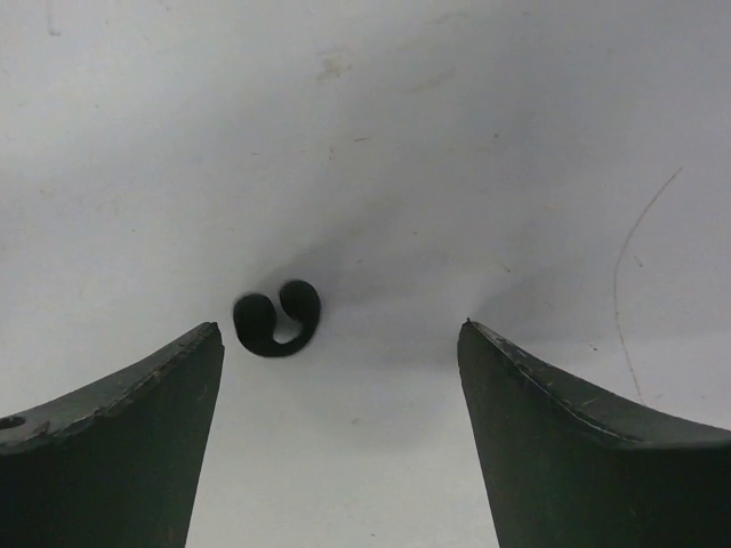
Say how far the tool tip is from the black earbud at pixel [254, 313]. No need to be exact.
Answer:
~3 cm.
